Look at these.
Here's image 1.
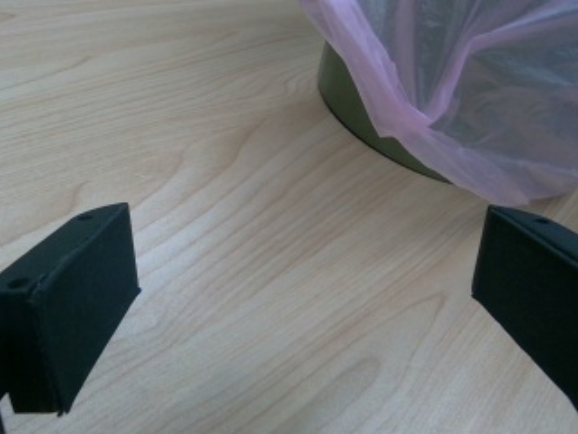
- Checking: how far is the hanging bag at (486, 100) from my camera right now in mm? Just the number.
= 189
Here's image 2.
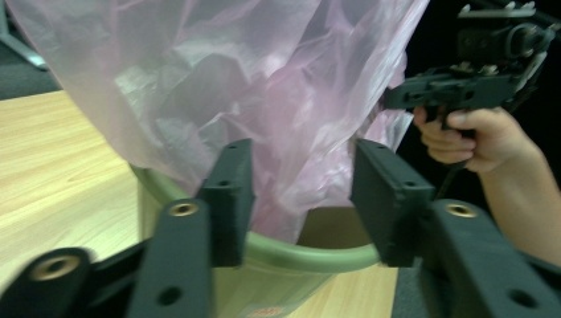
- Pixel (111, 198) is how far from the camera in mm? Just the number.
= 350
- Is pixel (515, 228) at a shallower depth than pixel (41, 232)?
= no
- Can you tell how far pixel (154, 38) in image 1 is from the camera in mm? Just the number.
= 262
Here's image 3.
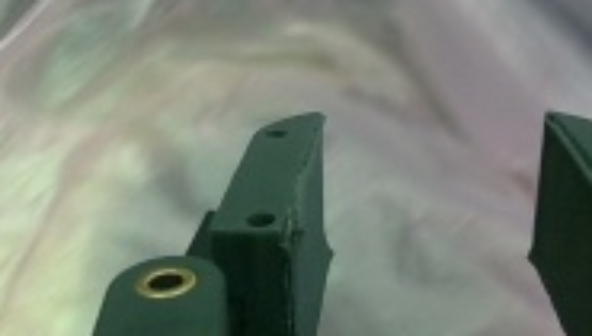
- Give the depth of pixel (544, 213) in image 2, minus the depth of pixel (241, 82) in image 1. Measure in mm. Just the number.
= 74
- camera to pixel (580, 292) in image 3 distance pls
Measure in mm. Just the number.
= 87
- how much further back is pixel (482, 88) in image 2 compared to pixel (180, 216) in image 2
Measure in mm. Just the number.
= 189
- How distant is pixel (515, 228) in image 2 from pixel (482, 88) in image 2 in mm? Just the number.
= 199
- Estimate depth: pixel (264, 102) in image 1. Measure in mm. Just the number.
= 243
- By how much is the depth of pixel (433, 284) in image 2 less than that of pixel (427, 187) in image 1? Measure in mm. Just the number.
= 162
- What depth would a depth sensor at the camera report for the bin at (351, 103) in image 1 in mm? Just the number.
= 236
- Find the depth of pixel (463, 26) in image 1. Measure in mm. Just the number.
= 174
